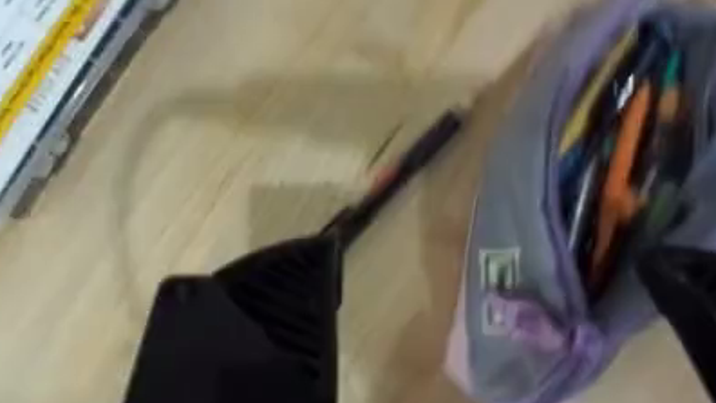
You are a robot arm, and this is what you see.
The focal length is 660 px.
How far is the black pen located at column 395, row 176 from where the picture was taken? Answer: Close to 34.8 cm.
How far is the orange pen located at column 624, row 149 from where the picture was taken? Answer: Close to 32.4 cm.
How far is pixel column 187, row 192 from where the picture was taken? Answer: Close to 35.1 cm.
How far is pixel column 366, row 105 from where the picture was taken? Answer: Close to 35.4 cm.
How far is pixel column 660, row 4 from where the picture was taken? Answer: Close to 31.7 cm.
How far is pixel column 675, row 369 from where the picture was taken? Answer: Close to 35.7 cm.
